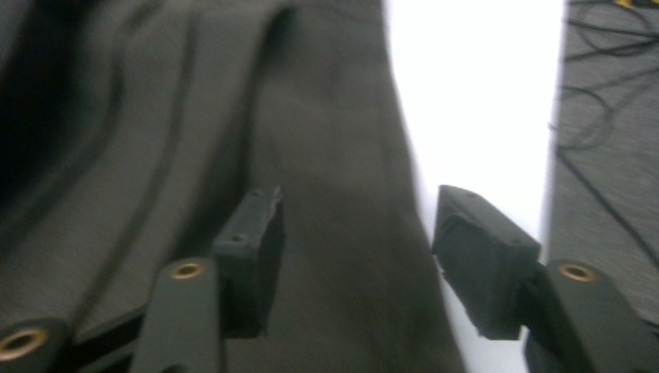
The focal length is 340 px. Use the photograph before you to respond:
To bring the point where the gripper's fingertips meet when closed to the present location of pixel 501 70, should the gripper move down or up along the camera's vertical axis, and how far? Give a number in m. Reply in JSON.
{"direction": "up", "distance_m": 0.075}

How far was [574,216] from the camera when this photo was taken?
2.556 feet

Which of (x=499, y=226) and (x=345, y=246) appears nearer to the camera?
(x=499, y=226)

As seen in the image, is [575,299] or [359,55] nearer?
[575,299]

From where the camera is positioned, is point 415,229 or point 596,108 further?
point 596,108

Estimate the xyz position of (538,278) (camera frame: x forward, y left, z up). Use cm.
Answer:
(6.9, -4.3, -1.9)

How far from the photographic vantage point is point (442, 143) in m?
0.181

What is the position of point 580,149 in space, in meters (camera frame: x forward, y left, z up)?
(0.835, -0.630, 0.094)

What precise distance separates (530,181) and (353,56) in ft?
0.390

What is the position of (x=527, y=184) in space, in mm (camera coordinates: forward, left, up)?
(165, -98, 2)

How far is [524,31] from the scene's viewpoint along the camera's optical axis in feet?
0.652

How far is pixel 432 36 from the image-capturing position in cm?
20.9

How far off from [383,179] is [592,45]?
3.682 ft

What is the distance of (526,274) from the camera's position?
7.1 cm

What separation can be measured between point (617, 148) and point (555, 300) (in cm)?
101.9

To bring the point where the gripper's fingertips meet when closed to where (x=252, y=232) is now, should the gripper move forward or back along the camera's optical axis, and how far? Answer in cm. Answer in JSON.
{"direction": "back", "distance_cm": 3.5}

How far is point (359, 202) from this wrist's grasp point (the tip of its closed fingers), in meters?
0.054

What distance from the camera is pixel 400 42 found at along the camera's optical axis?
0.210m

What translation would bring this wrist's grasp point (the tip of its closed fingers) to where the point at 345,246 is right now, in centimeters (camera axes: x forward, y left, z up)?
(5.1, 0.1, -2.0)

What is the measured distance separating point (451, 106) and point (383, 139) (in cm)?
4.4

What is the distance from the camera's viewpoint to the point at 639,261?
2.364ft

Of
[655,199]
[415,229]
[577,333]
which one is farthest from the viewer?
[655,199]

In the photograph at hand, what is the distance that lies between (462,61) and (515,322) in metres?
0.168

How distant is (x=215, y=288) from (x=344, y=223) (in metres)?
0.105

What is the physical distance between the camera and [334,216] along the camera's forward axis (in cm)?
16.6

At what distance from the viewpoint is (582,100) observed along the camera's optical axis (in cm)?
88.5

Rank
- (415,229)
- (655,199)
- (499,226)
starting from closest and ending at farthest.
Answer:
(499,226) → (415,229) → (655,199)
